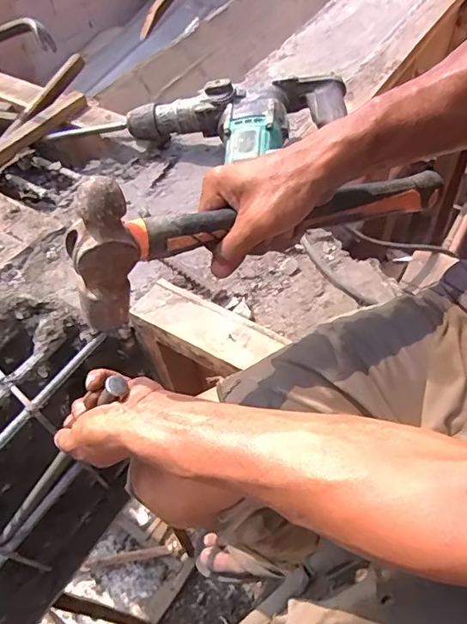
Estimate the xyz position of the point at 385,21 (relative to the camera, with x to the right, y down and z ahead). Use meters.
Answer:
(0.337, -0.644, 1.075)

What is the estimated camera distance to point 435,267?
69.5 centimetres

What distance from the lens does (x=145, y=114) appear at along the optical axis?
80.5cm

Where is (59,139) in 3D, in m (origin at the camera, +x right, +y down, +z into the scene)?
(-0.315, -0.312, 0.877)

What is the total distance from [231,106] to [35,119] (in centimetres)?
37.8

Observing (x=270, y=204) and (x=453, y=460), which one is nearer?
(x=453, y=460)

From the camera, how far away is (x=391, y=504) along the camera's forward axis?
0.921 feet

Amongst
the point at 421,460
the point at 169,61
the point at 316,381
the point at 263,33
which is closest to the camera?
the point at 421,460

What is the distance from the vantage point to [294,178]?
36.5 centimetres

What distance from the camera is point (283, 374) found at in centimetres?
45.0

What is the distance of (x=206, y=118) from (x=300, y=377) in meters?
0.508

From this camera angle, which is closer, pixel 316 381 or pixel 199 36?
pixel 316 381

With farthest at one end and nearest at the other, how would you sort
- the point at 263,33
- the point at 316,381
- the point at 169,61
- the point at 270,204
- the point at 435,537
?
1. the point at 263,33
2. the point at 169,61
3. the point at 316,381
4. the point at 270,204
5. the point at 435,537

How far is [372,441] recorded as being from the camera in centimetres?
30.9

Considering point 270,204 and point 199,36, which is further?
point 199,36

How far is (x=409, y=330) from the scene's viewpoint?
0.448m

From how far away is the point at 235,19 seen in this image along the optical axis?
132.3cm

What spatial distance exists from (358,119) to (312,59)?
749 millimetres

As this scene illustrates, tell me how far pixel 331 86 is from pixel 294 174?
1.506ft

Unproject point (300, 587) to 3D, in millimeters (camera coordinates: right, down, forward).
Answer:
(64, 266, 469)

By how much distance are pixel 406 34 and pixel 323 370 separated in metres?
0.898

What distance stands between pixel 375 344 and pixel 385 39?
0.850 m

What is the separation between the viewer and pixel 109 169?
874 mm
